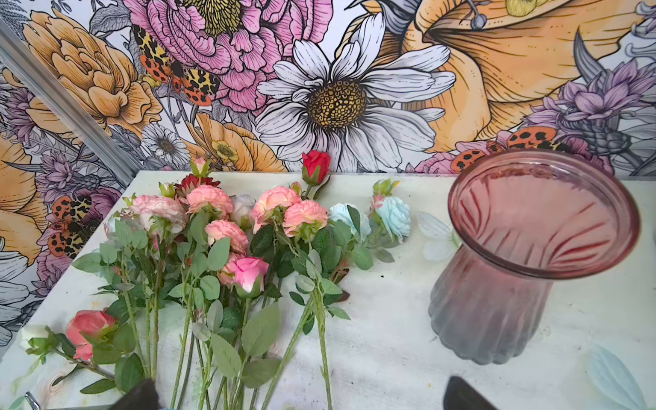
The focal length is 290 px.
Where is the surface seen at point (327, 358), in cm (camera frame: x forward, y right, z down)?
(37.2, -0.2, 19.2)

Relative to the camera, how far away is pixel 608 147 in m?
0.448

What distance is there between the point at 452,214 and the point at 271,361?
0.296m

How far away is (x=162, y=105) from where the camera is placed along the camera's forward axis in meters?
0.576

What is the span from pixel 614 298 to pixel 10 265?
100.9 centimetres

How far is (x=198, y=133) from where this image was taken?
0.613m

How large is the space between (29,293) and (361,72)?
0.803 m

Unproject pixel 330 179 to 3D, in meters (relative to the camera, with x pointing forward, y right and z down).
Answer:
(0.567, 0.003, -0.045)

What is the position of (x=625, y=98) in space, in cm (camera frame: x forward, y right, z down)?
(39.6, 35.6, -11.8)

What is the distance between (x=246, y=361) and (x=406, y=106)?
1.364 ft

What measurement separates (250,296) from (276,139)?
0.996 ft

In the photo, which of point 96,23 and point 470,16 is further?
point 96,23

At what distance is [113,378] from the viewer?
0.402 metres

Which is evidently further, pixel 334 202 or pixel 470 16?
pixel 334 202

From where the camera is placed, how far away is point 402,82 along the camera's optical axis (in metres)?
0.437

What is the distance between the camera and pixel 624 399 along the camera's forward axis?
0.995ft

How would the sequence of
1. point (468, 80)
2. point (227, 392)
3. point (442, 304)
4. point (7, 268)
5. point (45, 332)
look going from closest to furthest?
1. point (442, 304)
2. point (227, 392)
3. point (468, 80)
4. point (45, 332)
5. point (7, 268)

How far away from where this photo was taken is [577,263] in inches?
7.30

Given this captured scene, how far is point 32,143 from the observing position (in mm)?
568

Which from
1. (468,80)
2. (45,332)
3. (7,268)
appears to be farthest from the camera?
(7,268)

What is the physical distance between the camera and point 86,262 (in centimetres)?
48.9

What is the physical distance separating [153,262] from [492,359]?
1.622 feet

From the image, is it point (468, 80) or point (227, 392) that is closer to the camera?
point (227, 392)
